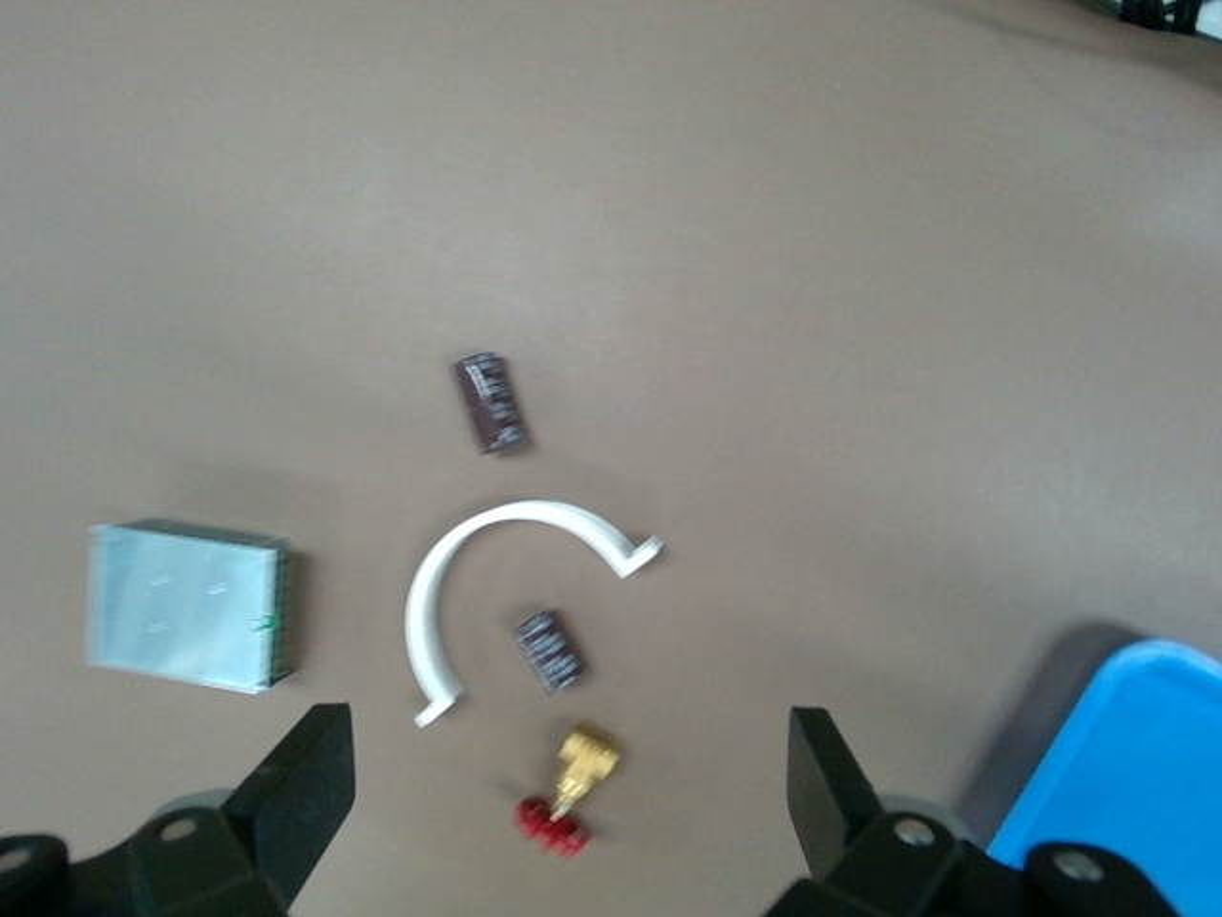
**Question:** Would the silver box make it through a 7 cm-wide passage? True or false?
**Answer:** False

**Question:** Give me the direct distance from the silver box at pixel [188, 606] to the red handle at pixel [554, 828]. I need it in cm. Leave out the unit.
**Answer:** 28

